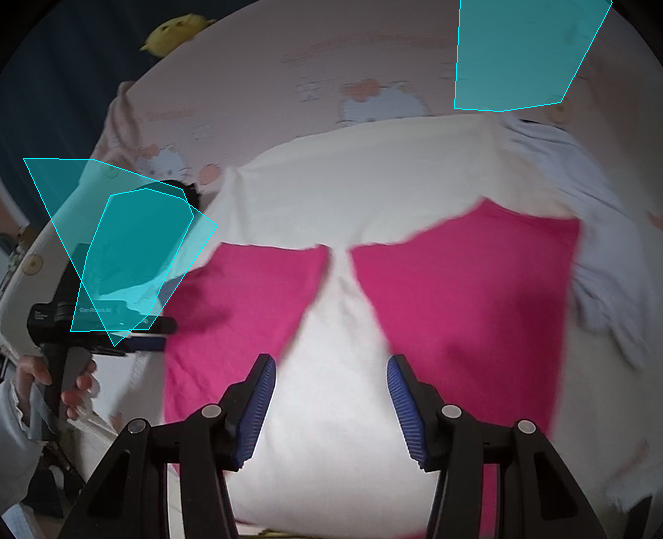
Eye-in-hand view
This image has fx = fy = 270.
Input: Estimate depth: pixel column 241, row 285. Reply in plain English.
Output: The camera is 30.8 cm from pixel column 241, row 285.
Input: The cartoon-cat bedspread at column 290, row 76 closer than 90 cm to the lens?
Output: Yes
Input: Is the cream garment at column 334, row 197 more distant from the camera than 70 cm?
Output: No
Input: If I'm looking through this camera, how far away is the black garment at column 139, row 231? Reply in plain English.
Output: About 37.1 cm from the camera.
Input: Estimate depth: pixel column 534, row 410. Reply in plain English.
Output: Around 13.5 cm.
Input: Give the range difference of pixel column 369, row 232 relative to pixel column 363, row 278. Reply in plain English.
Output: Depth difference is 4.7 cm.
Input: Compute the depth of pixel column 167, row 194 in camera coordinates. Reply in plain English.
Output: 43.1 cm.
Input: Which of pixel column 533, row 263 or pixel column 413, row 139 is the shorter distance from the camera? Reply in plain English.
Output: The nearer one is pixel column 533, row 263.
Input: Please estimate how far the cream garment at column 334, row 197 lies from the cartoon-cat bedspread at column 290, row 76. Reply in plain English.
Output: Somewhere around 33.6 cm.
